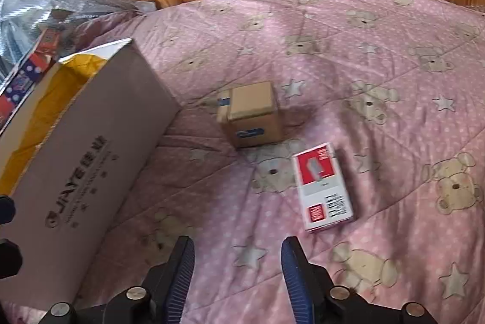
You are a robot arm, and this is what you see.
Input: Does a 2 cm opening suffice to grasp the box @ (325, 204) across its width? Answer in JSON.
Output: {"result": false}
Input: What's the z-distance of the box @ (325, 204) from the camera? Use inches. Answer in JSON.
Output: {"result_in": 7.6}
